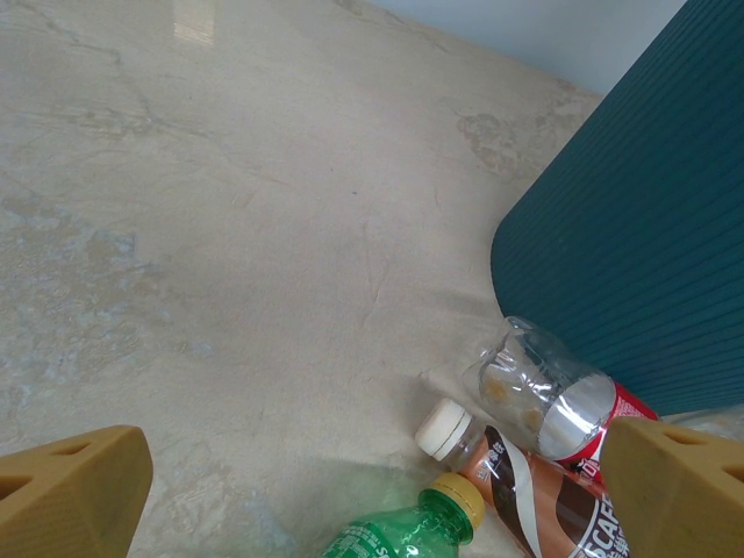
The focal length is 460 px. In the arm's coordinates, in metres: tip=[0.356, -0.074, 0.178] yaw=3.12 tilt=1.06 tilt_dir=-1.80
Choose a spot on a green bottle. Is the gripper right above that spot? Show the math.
Green bottle: pixel (430, 529)
Spot straight below the gripper: (255, 508)
Error right in the image ≈ 0.076 m
Error up in the image ≈ -0.008 m
Image right, in the arm's axes = (cos(yaw), sin(yaw)) = (cos(3.12), sin(3.12)) = (-1.000, 0.022)
Image up, in the arm's axes = (-sin(yaw), cos(yaw)) = (-0.022, -1.000)
Move = error right * image right + error up * image up = 0.076 * (-1.000, 0.022) + (-0.008) * (-0.022, -1.000) = (-0.076, 0.010) m
New position = tip + move = (0.356, -0.074) + (-0.076, 0.010) = (0.280, -0.064) m
Length of the move = sqrt((-0.076)^2 + 0.010^2) = 0.077 m
Lined up (within 0.02 m)? 0.077 >= 0.02, so no
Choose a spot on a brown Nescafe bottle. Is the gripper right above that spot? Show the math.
Brown Nescafe bottle: pixel (556, 514)
Spot straight below the gripper: (255, 508)
Error right in the image ≈ 0.141 m
Error up in the image ≈ -0.001 m
Image right, in the arm's axes = (cos(yaw), sin(yaw)) = (cos(3.12), sin(3.12)) = (-1.000, 0.022)
Image up, in the arm's axes = (-sin(yaw), cos(yaw)) = (-0.022, -1.000)
Move = error right * image right + error up * image up = 0.141 * (-1.000, 0.022) + (-0.001) * (-0.022, -1.000) = (-0.141, 0.004) m
New position = tip + move = (0.356, -0.074) + (-0.141, 0.004) = (0.215, -0.070) m
Length of the move = sqrt((-0.141)^2 + 0.004^2) = 0.141 m
Lined up (within 0.02 m)? 0.141 >= 0.02, so no
